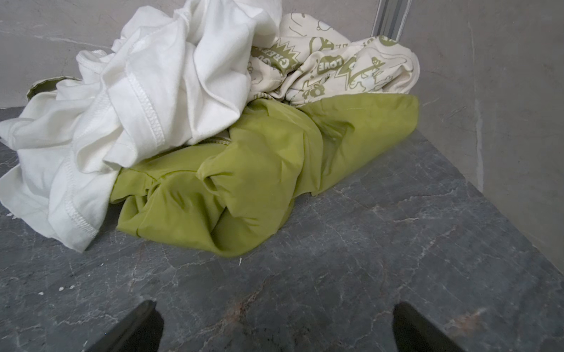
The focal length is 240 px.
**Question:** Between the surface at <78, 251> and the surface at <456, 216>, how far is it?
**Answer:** approx 34.0 cm

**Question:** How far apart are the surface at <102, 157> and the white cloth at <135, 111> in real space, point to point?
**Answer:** ~4.6 cm

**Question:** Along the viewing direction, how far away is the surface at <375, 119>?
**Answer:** Approximately 21.4 cm.

